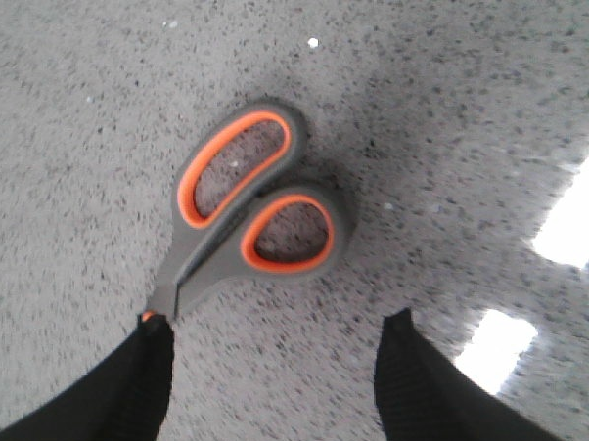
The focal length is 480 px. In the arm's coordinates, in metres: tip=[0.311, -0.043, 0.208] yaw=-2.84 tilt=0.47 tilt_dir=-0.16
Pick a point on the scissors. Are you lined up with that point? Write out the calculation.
Scissors: pixel (213, 244)
Where the gripper would land: (358, 269)
Gap right in the picture ≈ -0.061 m
Gap up in the picture ≈ 0.004 m
Picture right, in the arm's axes = (cos(yaw), sin(yaw)) = (cos(-2.84), sin(-2.84)) = (-0.955, -0.297)
Picture up, in the arm's axes = (-sin(yaw), cos(yaw)) = (0.297, -0.955)
Move = gap right · picture right + gap up · picture up = -0.061 · (-0.955, -0.297) + 0.004 · (0.297, -0.955) = (0.059, 0.014) m
New position = tip + move = (0.311, -0.043) + (0.059, 0.014) = (0.370, -0.029) m
Distance to move = √(0.059² + 0.014²) = 0.061 m
Lined up (within 0.02 m)? 0.061 ≥ 0.02, so no
